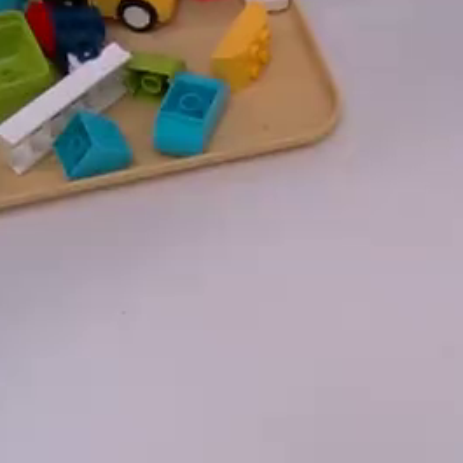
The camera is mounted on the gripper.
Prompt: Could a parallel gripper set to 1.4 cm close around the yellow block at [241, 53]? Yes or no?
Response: No.

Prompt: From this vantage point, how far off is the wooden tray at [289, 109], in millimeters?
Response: Around 471 mm.

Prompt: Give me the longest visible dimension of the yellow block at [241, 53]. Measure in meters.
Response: 0.052 m, roughly.

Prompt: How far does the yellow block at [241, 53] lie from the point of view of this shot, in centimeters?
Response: The yellow block at [241, 53] sits about 45.1 cm away.

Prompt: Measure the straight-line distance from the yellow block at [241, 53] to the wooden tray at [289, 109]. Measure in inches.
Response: That's roughly 1.9 in.

